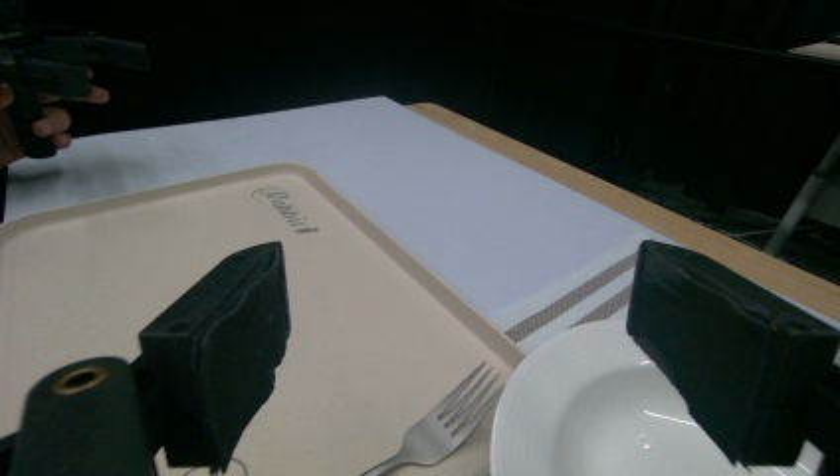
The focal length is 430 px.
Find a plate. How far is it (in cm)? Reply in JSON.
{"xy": [595, 417], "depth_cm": 22.5}
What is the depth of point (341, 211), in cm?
40.9
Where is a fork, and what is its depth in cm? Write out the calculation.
Pixel: (442, 437)
Edge pixels: (424, 416), (454, 448)
Size in pixels = sqrt((454 - 424)^2 + (448 - 416)^2) = 44 px
True size ≈ 2.3 cm
Distance from the camera = focal length * true size / size in pixels = 430 * 2.3 / 44 = 22.5 cm
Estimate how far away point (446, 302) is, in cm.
30.8
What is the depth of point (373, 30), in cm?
95.1
